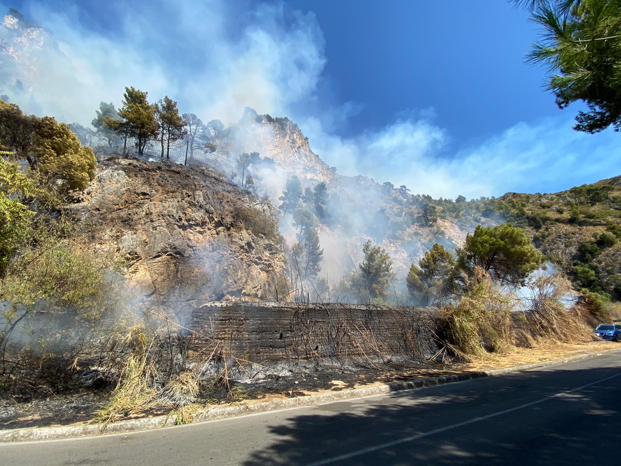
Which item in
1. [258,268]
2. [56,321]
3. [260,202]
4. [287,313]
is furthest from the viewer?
[260,202]

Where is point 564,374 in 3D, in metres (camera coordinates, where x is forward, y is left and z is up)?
(9.70, -7.79, -4.34)

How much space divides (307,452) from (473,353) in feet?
34.3

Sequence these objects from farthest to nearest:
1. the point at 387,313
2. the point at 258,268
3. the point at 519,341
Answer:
the point at 258,268 > the point at 519,341 > the point at 387,313

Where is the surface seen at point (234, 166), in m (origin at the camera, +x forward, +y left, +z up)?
(44.72, 10.73, 9.36)

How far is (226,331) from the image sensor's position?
297 inches

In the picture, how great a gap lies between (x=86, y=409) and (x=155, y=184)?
1879 cm

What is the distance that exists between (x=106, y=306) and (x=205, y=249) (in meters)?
14.7

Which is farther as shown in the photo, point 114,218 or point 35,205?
point 114,218

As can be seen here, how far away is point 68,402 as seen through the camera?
566 centimetres

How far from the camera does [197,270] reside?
65.4 feet

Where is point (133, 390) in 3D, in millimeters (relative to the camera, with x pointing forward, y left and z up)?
(5824, 3256, -2892)

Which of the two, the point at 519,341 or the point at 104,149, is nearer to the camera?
the point at 519,341

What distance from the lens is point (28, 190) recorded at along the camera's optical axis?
582 cm

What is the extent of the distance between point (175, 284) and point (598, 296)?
33.0 meters

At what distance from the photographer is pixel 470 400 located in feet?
21.7

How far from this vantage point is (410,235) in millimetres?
63625

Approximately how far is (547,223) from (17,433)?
71.3 m

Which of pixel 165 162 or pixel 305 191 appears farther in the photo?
pixel 305 191

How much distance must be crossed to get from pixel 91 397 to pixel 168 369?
1.34 m

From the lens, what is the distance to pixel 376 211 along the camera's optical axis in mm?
75562

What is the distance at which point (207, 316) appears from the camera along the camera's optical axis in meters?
7.39

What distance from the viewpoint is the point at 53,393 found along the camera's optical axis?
19.2ft
